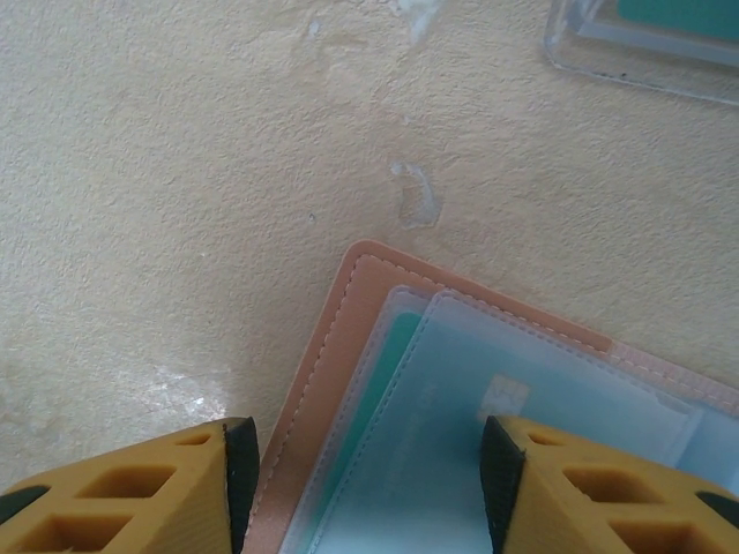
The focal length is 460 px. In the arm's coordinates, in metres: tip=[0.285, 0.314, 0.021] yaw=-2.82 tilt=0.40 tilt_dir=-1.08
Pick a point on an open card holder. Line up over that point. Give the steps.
Open card holder: pixel (329, 369)
Spot straight below the gripper: (372, 425)
Error right in the picture: about -0.009 m
Error up in the picture: about 0.013 m
Picture right, in the arm's axes = (cos(yaw), sin(yaw)) = (cos(-2.82), sin(-2.82)) = (-0.949, -0.316)
Picture up, in the arm's axes = (-sin(yaw), cos(yaw)) = (0.316, -0.949)
Move = error right * picture right + error up * picture up = -0.009 * (-0.949, -0.316) + 0.013 * (0.316, -0.949) = (0.013, -0.009) m
Target = tip + move = (0.285, 0.314) + (0.013, -0.009) = (0.298, 0.305) m
Distance to move = sqrt(0.013^2 + (-0.009)^2) = 0.016 m
Lined up before moving (within 0.02 m)? 0.016 < 0.02, so yes
